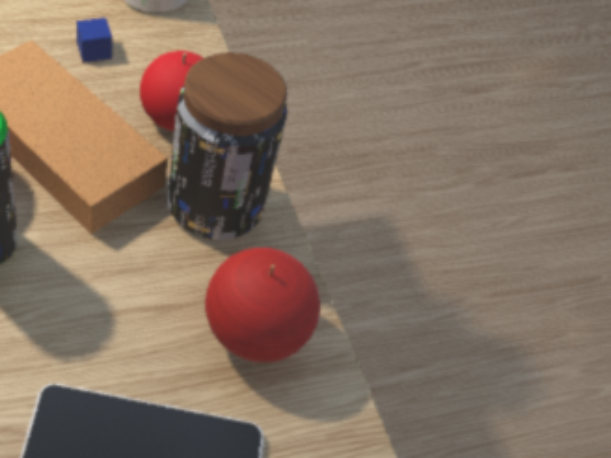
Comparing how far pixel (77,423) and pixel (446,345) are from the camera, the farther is pixel (446,345).
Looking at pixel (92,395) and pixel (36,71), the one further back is pixel (36,71).
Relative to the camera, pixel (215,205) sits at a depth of 67.6 centimeters.
